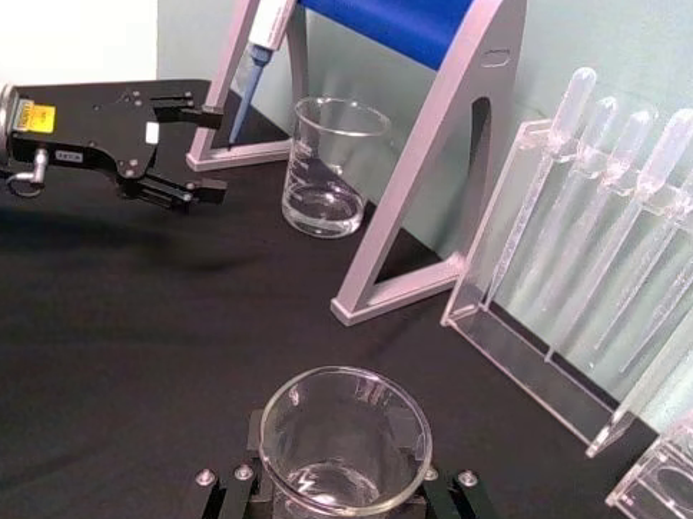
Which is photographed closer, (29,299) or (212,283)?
(29,299)

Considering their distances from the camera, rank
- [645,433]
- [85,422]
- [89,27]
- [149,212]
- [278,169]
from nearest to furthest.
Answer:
[85,422] → [645,433] → [149,212] → [278,169] → [89,27]

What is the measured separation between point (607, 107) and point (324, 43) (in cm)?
39.3

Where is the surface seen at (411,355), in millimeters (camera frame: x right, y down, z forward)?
(51, 76, 455)

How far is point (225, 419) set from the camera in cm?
36.7

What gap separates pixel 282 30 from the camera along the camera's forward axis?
508 mm

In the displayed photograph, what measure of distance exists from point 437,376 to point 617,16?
0.290 meters

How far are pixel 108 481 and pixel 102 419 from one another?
44mm

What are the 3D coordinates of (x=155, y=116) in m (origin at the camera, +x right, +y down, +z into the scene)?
(-0.142, -0.107, 0.408)

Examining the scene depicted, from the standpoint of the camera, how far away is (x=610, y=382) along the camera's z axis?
0.463 m

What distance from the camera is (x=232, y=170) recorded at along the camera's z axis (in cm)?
64.2

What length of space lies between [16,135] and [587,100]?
14.95 inches

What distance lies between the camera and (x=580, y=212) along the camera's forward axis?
0.448 metres

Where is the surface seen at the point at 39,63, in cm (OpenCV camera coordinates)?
(-54.1, -34.6, 94.7)

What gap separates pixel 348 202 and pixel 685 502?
0.354 m

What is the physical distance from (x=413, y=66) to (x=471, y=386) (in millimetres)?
323

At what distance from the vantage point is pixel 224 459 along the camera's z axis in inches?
13.52

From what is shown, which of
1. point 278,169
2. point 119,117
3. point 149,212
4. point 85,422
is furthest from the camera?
point 278,169

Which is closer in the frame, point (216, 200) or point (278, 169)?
point (216, 200)

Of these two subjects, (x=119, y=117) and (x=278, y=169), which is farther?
(x=278, y=169)

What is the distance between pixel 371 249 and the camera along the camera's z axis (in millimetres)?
446

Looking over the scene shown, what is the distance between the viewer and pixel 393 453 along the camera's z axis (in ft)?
0.521

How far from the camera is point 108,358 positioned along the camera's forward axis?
0.385 meters
